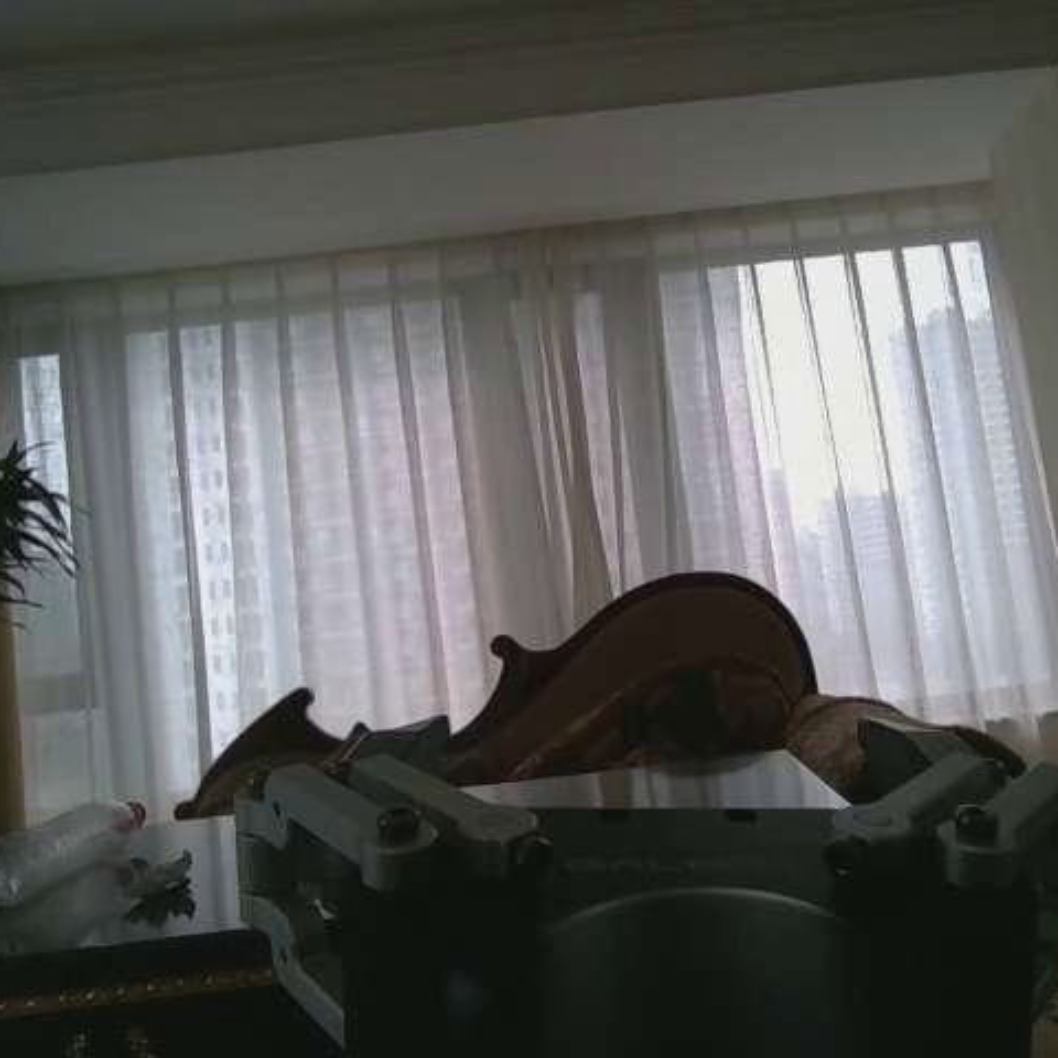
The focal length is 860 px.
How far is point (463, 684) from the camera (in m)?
2.84
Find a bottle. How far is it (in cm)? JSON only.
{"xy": [54, 849], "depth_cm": 77.7}
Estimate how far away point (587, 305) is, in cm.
299.8
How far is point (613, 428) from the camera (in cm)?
294.2
